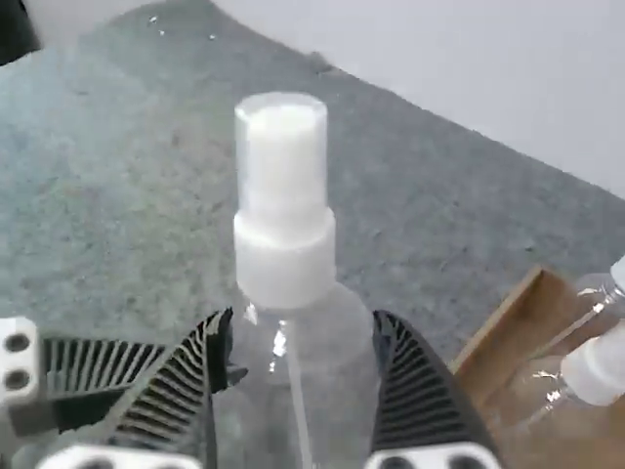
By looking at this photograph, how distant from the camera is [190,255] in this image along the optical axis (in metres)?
0.33

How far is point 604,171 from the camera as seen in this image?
42.5cm

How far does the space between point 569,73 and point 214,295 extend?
1.184ft

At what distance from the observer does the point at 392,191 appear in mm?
381

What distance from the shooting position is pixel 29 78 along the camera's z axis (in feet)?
1.50

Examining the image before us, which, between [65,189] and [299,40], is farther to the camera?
[299,40]

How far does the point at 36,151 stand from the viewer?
1.291 ft

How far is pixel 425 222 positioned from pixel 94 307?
257mm

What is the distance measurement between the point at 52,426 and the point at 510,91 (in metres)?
0.45

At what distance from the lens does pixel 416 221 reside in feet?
1.19

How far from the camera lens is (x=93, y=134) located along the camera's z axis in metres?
0.41

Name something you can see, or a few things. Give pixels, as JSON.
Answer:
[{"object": "capped bottle", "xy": [596, 367]}]

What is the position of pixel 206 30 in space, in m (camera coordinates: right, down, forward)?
(-0.137, -0.243, 0.527)

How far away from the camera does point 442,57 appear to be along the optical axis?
1.472 feet

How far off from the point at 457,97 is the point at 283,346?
42.8 cm

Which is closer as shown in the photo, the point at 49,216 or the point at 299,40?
the point at 49,216

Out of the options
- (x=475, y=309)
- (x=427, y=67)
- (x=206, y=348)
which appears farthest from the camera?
(x=427, y=67)

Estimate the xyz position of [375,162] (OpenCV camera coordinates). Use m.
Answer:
(0.049, -0.066, 0.402)
